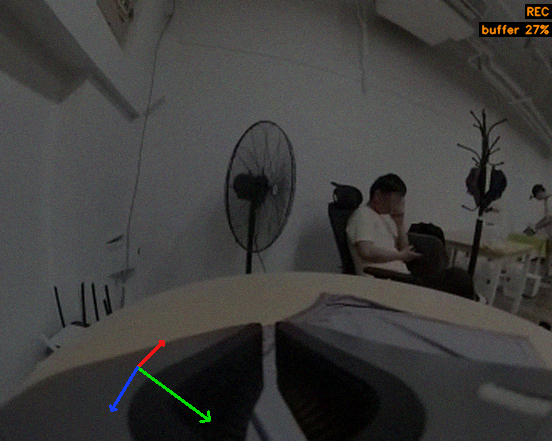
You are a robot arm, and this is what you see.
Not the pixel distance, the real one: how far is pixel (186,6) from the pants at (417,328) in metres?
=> 2.32 m.
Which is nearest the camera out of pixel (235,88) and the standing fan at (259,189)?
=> The standing fan at (259,189).
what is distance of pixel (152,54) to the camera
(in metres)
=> 1.24 m.
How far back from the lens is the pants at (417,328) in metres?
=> 0.42 m.
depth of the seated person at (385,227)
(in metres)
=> 1.38 m.
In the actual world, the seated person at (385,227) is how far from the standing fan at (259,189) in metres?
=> 0.82 m.
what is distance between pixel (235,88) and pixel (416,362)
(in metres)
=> 1.83 m.
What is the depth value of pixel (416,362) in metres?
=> 0.06 m.
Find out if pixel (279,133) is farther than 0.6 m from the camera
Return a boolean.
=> True
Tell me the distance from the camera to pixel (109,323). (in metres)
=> 0.35 m.
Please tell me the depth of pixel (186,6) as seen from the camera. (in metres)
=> 1.31 m.
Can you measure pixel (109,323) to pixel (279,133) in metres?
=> 1.28 m.
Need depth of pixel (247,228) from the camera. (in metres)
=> 1.37 m.
